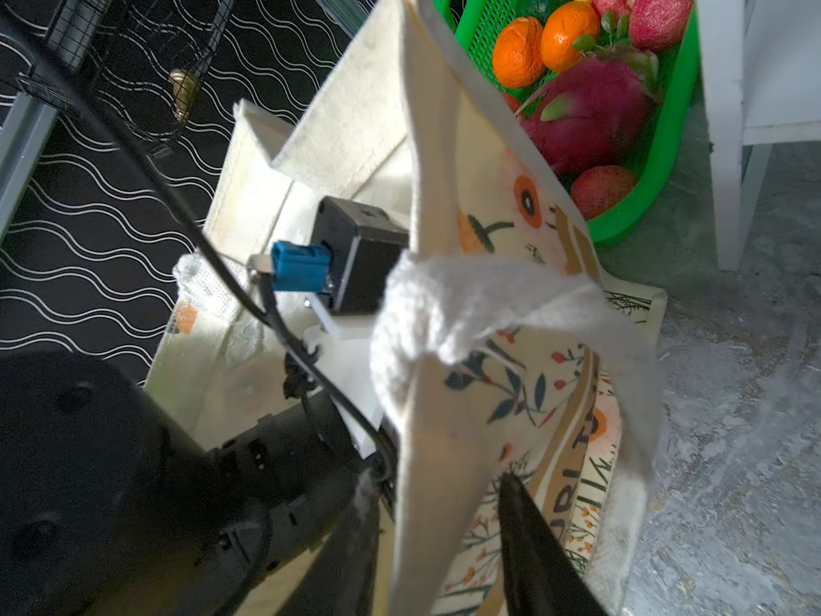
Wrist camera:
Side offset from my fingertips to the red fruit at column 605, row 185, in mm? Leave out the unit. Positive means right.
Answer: 142
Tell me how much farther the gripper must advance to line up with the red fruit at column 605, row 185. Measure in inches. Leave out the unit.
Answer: 9.1
